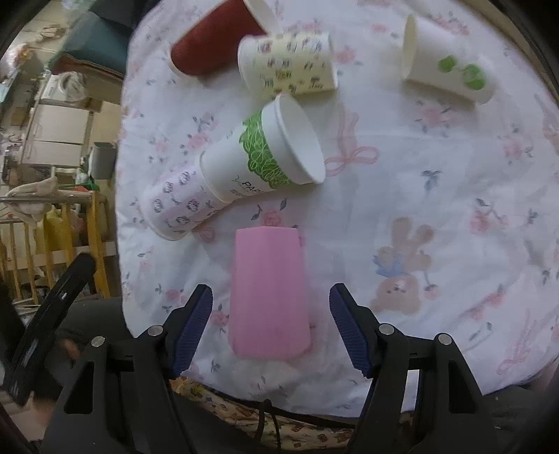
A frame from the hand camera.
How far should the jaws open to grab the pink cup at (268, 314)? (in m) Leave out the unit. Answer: 0.056
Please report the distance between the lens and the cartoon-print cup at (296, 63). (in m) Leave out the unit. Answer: 0.124
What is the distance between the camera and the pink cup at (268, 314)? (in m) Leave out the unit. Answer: 0.140
